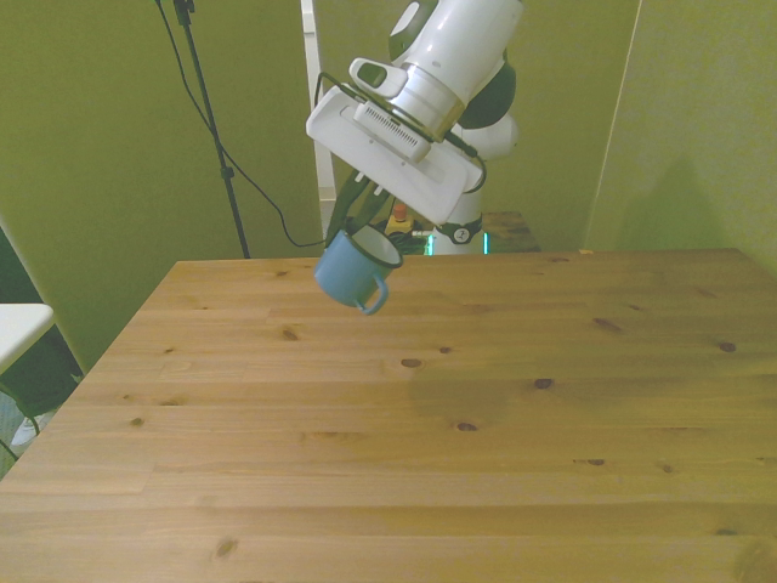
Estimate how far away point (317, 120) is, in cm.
55.5
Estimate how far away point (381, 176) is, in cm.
55.4
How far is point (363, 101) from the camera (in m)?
0.538
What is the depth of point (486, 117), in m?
0.626
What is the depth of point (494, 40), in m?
0.508
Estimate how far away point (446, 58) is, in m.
0.506
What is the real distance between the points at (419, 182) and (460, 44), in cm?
14.8
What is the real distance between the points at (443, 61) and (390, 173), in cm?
12.9
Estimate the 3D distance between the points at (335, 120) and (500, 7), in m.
0.210
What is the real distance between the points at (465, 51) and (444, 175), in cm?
12.8
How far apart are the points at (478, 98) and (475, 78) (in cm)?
8.9
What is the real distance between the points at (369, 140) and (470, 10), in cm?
16.7
